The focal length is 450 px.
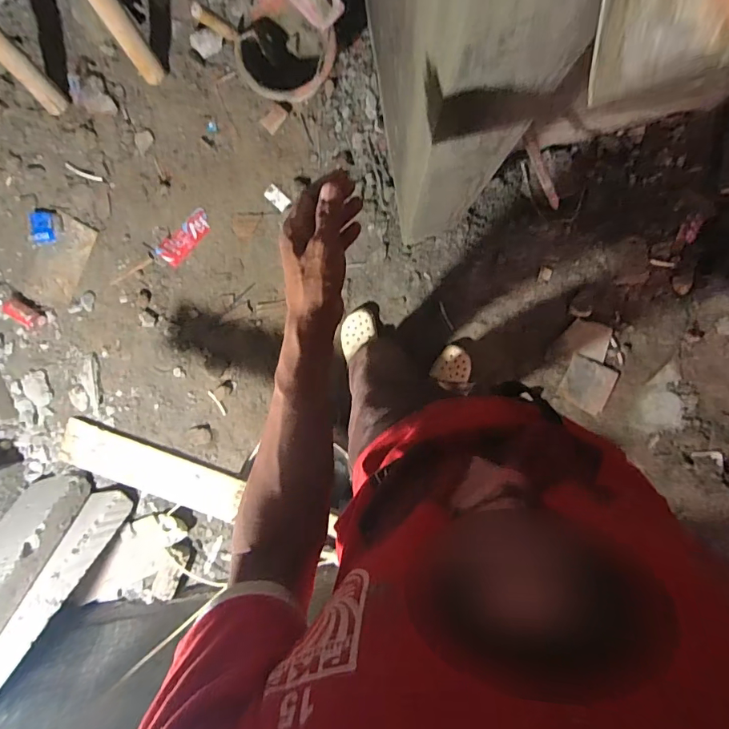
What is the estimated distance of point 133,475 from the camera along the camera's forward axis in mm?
1054

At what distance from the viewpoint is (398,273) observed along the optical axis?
4.290 ft

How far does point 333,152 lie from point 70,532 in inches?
49.96

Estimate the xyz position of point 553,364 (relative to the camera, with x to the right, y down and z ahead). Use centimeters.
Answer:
(55.6, -0.1, 132.4)

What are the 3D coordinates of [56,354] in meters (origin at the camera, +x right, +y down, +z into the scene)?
(-0.928, -0.030, 1.355)

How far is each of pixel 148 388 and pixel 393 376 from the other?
74.0 centimetres

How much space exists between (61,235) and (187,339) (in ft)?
1.540

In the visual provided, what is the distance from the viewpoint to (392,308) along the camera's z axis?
4.360 ft

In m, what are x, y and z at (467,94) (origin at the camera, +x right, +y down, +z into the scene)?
(0.103, -0.269, 0.449)

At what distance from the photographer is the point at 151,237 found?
131.5cm

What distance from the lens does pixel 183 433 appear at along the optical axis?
4.412ft

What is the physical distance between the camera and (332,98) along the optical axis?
125.8 cm

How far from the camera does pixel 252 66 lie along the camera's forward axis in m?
1.123

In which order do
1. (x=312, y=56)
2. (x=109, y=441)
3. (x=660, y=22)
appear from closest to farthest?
1. (x=660, y=22)
2. (x=109, y=441)
3. (x=312, y=56)

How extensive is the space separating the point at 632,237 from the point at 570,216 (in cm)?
19.2

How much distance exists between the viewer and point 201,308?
1339 millimetres

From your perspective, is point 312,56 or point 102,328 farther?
point 102,328

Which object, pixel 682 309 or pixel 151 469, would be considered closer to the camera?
pixel 151 469

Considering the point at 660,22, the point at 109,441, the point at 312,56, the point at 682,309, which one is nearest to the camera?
the point at 660,22

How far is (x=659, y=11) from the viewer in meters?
0.179

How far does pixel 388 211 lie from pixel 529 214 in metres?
0.406

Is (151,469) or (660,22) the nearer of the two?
(660,22)

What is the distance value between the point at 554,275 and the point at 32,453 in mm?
1659
